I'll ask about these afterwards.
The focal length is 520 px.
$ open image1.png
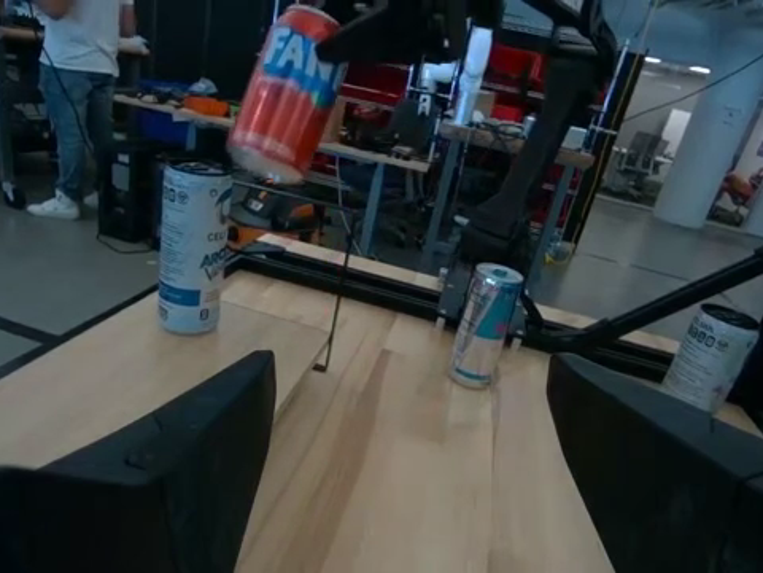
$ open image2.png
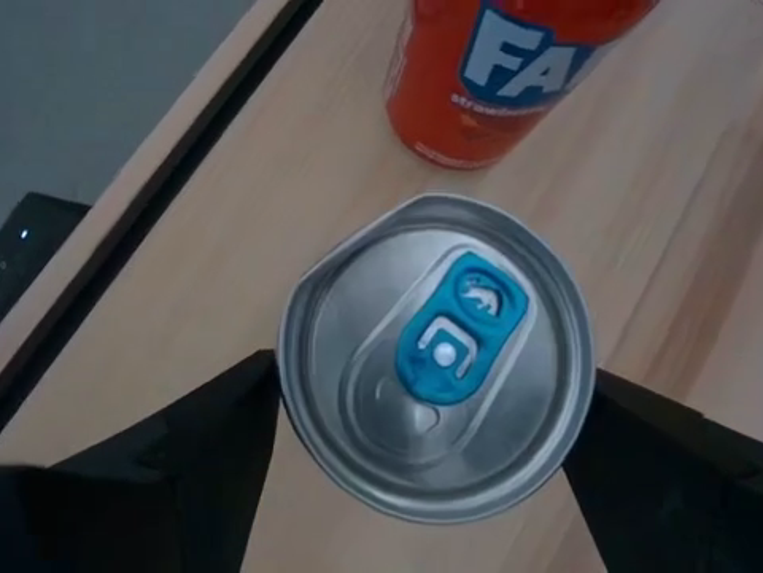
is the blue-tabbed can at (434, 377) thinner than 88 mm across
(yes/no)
Yes.
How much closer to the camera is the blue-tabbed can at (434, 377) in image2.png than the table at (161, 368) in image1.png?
348 mm.
